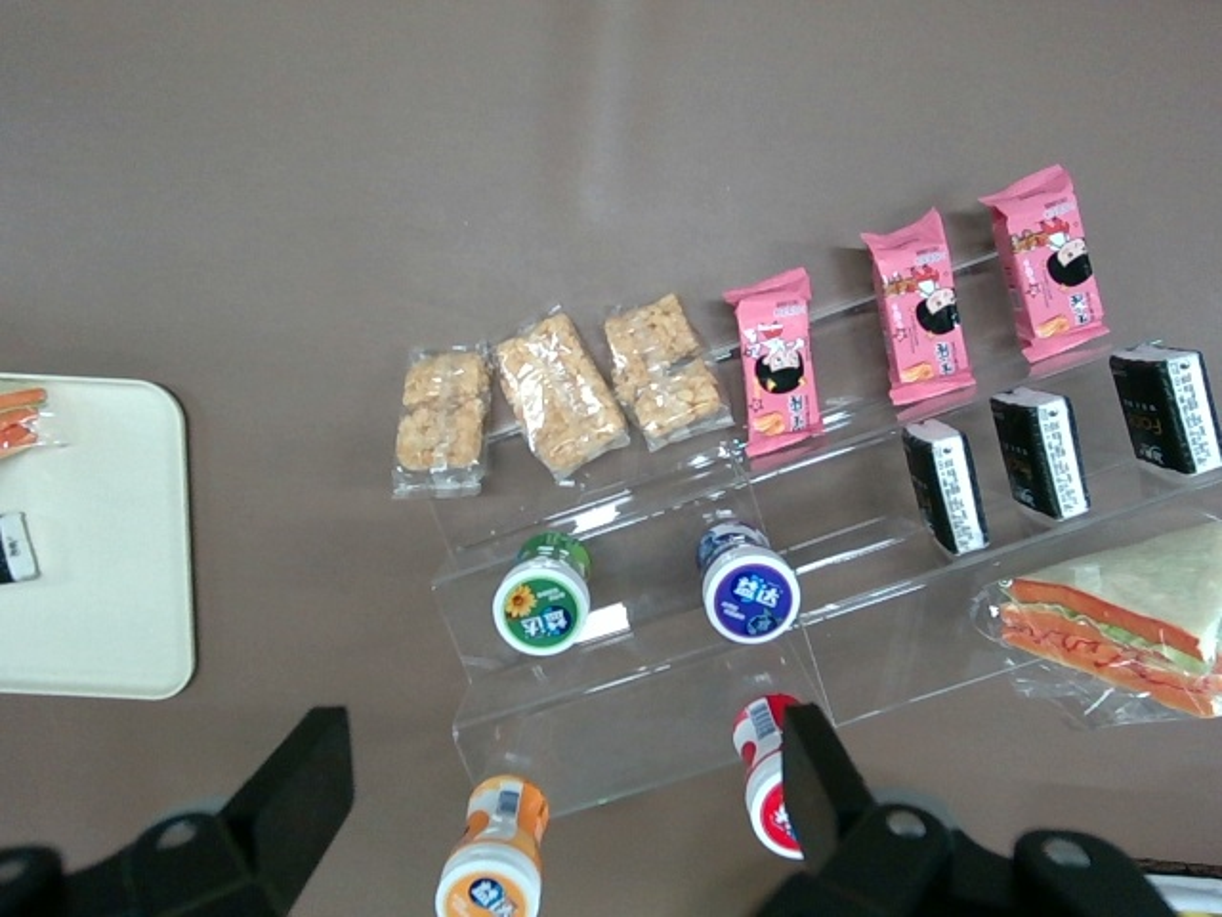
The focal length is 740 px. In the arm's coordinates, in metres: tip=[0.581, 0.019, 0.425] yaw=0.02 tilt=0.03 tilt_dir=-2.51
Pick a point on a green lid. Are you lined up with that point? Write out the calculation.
Green lid: pixel (543, 610)
Spot straight below the gripper: (624, 447)
Error right in the image: about -0.044 m
Error up in the image: about -0.073 m
Image right, in the arm's axes = (cos(yaw), sin(yaw)) = (cos(0.02), sin(0.02)) = (1.000, 0.020)
Image up, in the arm's axes = (-sin(yaw), cos(yaw)) = (-0.020, 1.000)
Move = error right * image right + error up * image up = -0.044 * (1.000, 0.020) + (-0.073) * (-0.020, 1.000) = (-0.043, -0.074) m
Target = tip + move = (0.581, 0.019) + (-0.043, -0.074) = (0.538, -0.055) m
Distance to move = sqrt((-0.043)^2 + (-0.074)^2) = 0.086 m
Lined up (within 0.02 m)? 0.086 >= 0.02, so no
